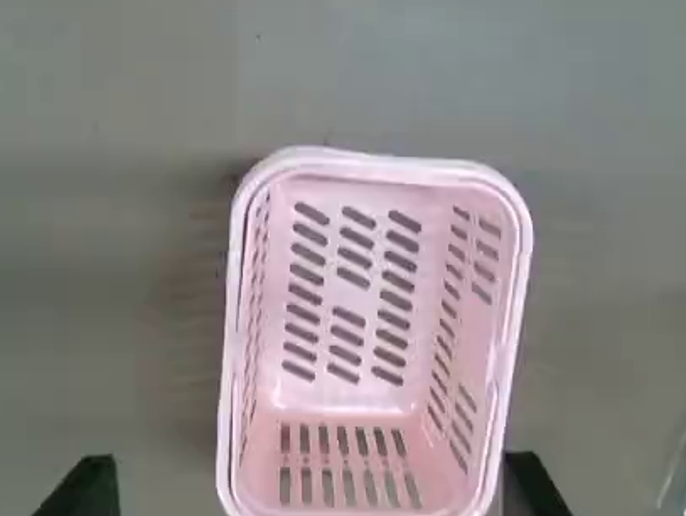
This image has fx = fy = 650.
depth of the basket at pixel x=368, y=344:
0.60 m
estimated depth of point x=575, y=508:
0.66 m
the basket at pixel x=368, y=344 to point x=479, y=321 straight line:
0.14 m
